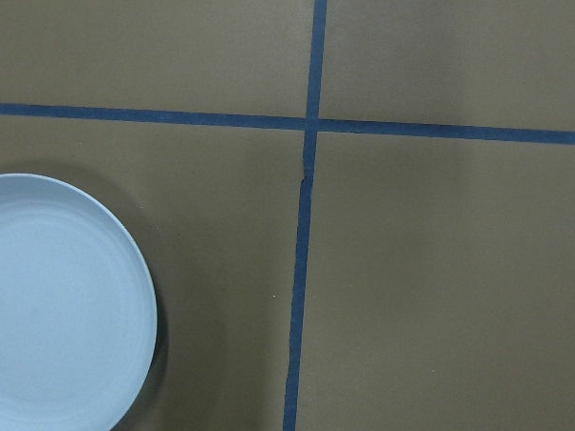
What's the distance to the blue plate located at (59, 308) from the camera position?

37.3 cm.

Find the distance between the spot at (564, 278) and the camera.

The spot at (564, 278) sits about 34.4 cm away.

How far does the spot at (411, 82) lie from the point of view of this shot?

Its depth is about 35.5 cm.

